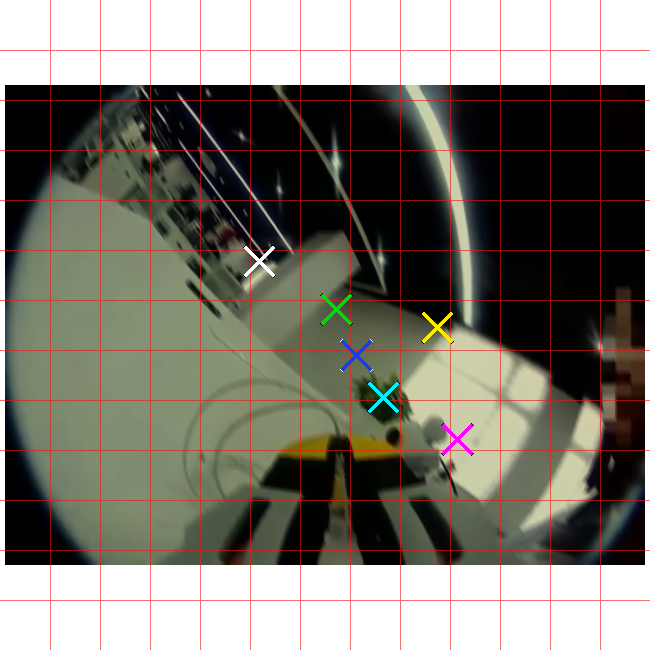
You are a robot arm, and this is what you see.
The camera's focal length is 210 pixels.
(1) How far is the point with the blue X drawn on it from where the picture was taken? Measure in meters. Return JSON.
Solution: {"estimate_m": 2.87}
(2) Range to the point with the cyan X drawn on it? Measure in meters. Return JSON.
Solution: {"estimate_m": 0.93}
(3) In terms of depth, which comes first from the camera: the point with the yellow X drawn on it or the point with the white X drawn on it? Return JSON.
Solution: {"estimate": "point with the yellow X drawn on it"}
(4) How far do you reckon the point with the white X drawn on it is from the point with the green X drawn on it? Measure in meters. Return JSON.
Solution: {"estimate_m": 2.68}
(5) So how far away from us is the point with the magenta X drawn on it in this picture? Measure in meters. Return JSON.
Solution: {"estimate_m": 1.73}
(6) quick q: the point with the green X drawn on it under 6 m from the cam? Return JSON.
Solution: {"estimate": true}
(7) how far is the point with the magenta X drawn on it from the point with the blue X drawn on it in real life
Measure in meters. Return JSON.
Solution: {"estimate_m": 1.70}
